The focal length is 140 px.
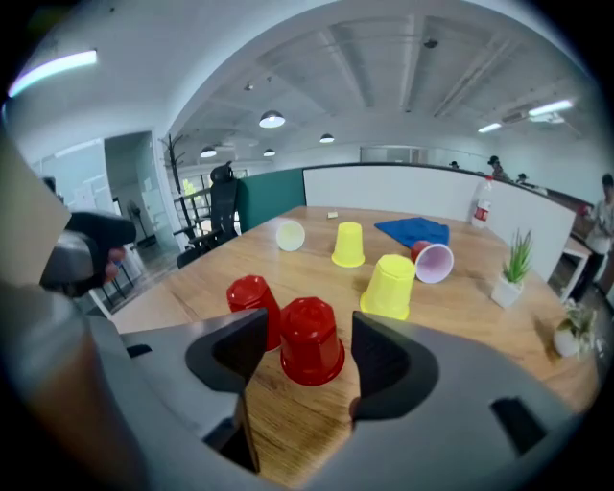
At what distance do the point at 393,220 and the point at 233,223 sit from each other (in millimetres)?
1138

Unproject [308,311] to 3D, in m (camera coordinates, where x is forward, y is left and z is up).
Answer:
(0.112, 0.001, -0.056)

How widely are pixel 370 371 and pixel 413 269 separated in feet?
0.43

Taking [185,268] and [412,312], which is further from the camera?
[185,268]

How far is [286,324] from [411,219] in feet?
1.97

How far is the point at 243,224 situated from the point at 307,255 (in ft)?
3.57

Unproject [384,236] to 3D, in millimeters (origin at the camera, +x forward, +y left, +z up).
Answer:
(406, -224, 19)

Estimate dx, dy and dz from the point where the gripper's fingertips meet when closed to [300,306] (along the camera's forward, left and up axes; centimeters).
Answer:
(1.1, 0.0, -0.1)

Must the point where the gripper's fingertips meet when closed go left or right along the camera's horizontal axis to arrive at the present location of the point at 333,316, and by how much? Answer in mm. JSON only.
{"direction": "right", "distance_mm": 27}

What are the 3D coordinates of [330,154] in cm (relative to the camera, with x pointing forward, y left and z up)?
(494.0, -79.1, 330.8)

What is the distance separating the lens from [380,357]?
0.06 metres

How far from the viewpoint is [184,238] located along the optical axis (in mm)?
2328

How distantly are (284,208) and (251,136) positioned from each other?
18.701 ft

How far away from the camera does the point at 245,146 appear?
15.345 ft

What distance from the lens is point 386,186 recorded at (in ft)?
1.97

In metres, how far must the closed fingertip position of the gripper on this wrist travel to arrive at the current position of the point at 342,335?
0.10

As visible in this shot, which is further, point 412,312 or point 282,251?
point 282,251

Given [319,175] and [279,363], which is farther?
[319,175]

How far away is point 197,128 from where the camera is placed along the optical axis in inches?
119.70

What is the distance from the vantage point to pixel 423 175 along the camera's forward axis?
49.7cm

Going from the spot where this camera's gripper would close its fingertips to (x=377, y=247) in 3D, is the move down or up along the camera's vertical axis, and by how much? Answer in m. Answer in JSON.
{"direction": "up", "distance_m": 0.040}

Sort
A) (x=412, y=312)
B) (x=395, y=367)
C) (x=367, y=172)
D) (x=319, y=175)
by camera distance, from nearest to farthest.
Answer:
(x=395, y=367)
(x=412, y=312)
(x=367, y=172)
(x=319, y=175)

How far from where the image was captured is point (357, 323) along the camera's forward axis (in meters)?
0.08

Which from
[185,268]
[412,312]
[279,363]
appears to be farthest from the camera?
[185,268]

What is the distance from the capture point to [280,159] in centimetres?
570.5

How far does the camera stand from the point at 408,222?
0.46 m

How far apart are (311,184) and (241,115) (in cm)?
473.1
